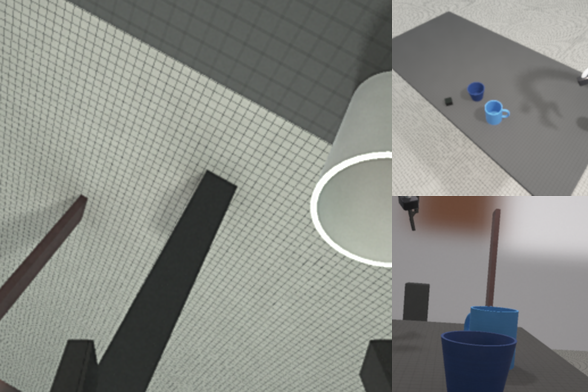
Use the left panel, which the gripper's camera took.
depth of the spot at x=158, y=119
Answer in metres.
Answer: 1.547 m.
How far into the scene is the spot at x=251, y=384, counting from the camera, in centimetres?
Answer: 244.0 cm.
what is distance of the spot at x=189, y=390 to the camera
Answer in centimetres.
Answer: 273.7 cm.
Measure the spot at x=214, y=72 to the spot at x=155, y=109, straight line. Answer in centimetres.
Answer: 122.3 cm.
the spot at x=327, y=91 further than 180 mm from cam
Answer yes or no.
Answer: Yes.
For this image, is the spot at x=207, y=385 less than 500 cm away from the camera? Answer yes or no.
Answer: Yes.
